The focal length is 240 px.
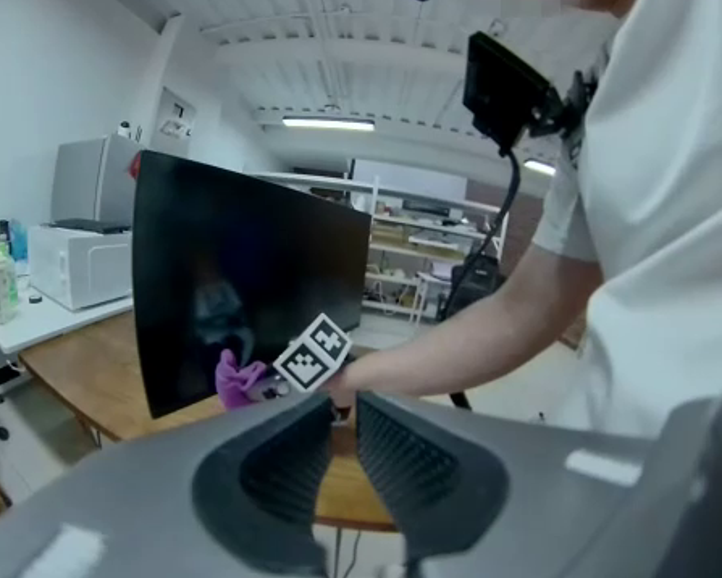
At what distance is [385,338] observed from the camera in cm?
254.8

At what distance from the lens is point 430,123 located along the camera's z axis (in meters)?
2.859

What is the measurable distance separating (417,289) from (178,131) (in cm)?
300.1

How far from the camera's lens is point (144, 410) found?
1.102ft

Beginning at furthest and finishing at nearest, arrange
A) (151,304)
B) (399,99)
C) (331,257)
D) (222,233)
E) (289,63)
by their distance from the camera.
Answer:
(399,99) → (289,63) → (331,257) → (222,233) → (151,304)

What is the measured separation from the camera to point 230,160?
2519mm

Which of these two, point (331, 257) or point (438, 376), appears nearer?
point (438, 376)

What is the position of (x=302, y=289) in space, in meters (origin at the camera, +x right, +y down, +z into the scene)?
(-0.118, 0.002, 0.486)

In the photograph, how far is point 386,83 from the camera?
6.801 ft

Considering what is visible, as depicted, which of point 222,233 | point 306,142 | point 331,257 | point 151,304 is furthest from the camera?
point 306,142

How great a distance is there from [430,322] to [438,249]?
0.978m

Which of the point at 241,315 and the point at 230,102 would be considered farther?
the point at 230,102

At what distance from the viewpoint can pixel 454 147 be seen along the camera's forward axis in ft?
10.617

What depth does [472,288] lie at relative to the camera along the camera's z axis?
206.2 cm

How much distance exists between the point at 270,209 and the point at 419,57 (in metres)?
2.162

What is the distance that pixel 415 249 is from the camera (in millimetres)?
2983

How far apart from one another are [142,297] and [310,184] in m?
3.455

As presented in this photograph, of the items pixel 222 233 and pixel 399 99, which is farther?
pixel 399 99

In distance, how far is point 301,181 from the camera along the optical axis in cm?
316.3

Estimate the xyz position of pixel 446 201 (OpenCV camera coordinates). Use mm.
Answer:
(1186, -1187, 3172)

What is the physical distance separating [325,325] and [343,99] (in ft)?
10.412

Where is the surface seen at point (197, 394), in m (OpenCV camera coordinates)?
(-0.246, 0.168, 0.312)

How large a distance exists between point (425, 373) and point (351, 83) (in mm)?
2955
